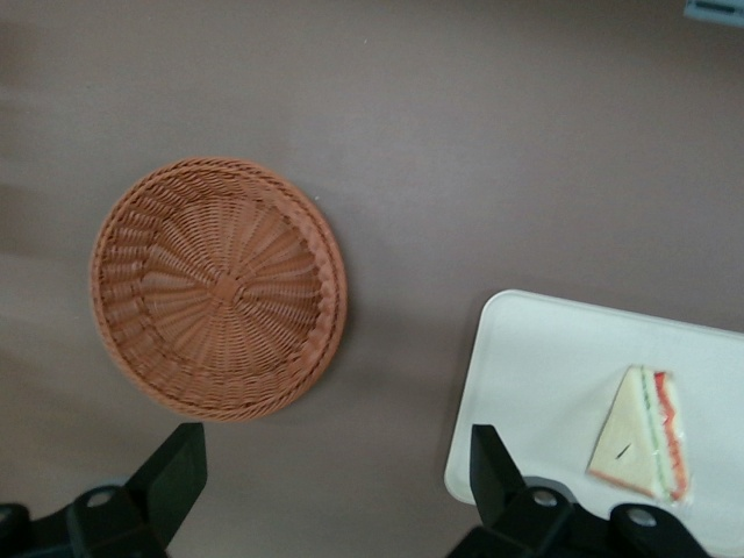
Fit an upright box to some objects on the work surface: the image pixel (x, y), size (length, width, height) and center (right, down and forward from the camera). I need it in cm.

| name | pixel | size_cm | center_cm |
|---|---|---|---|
| round wicker basket | [219, 288] | [28.2, 28.0, 6.0] | [-16.8, 1.4, 51.8] |

